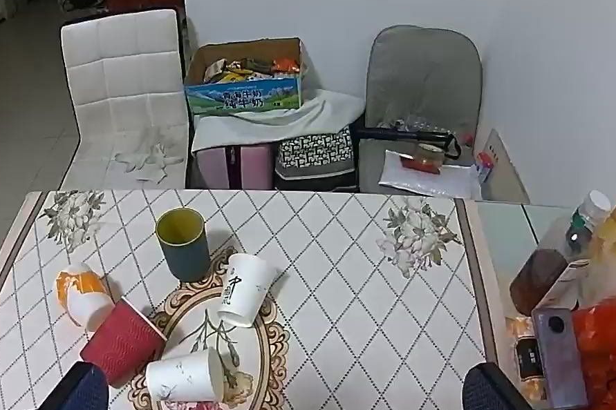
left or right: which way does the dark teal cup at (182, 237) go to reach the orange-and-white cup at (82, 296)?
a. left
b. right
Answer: a
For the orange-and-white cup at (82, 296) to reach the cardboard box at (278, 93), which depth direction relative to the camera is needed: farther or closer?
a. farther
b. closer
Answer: a
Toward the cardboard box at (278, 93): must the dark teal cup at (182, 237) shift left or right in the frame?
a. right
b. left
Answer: a
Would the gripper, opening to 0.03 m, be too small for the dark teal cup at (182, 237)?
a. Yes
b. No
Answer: a
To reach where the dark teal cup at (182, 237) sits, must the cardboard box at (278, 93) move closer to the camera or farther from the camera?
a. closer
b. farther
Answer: a
